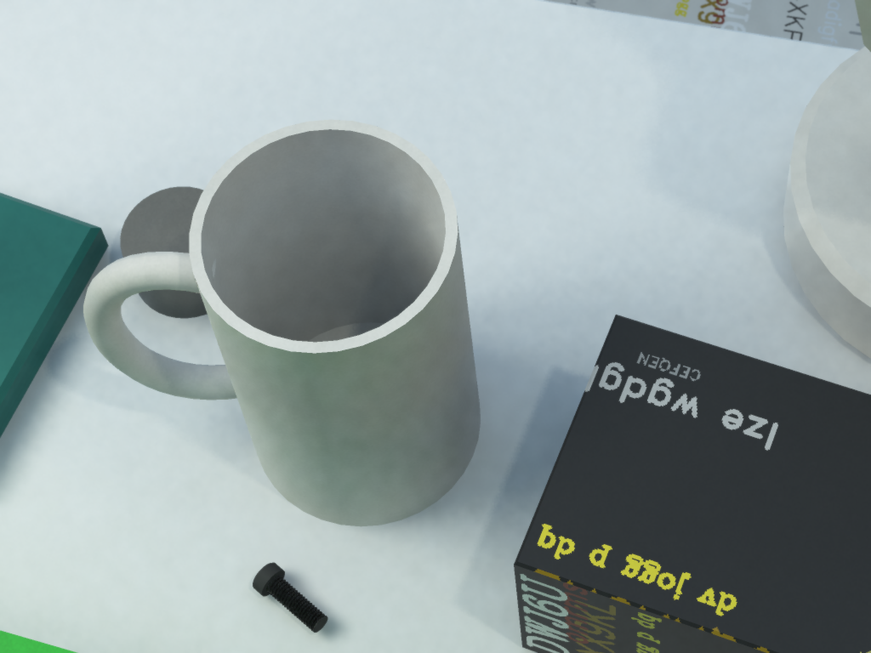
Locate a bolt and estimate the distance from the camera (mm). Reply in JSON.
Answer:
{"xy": [288, 596], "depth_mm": 586}

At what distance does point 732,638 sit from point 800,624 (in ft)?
0.06

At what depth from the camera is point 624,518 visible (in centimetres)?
52.9

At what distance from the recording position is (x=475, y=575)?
593 mm

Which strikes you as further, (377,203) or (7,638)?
(377,203)

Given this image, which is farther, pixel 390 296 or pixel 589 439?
pixel 390 296

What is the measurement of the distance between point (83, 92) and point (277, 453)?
0.555ft

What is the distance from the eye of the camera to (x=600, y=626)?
540mm

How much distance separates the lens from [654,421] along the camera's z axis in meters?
0.54

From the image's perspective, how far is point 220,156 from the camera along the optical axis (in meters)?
0.67

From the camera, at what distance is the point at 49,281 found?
63.1 cm

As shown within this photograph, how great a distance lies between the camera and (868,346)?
60.7 cm

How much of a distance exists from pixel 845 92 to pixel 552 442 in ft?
0.44

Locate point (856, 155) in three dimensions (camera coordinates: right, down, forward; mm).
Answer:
(122, -50, 608)

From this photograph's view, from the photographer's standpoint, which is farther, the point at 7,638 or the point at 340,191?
the point at 340,191

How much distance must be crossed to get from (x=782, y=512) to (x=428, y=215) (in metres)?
0.12

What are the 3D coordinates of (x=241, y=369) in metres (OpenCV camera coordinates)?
(-0.049, 0.011, 0.534)

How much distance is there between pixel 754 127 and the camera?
2.152ft
